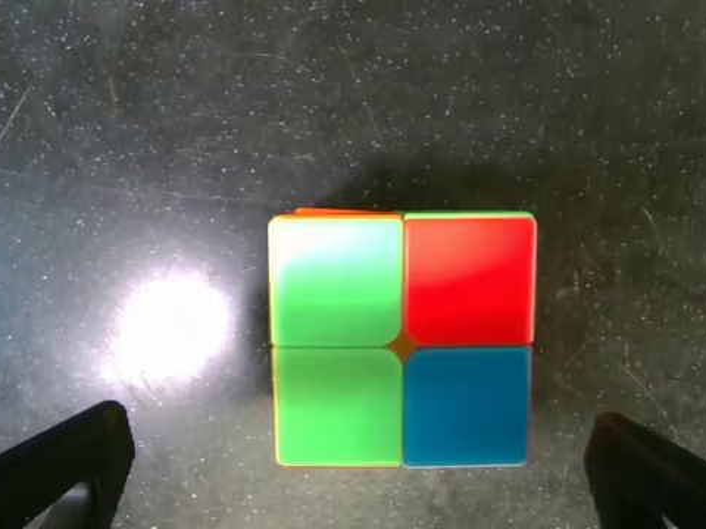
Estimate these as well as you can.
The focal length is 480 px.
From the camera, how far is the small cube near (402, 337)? 9.4 cm
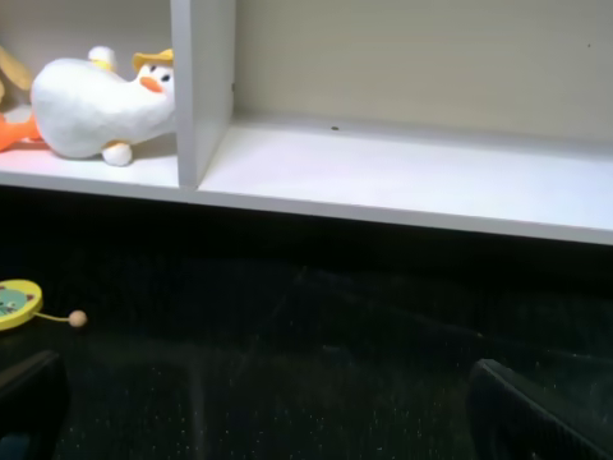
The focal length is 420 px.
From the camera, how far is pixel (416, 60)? 44.0 cm
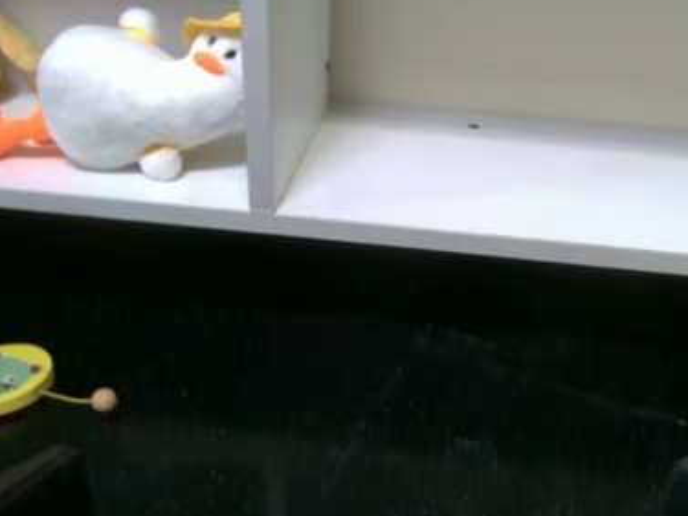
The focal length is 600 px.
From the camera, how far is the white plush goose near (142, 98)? 32.9 cm
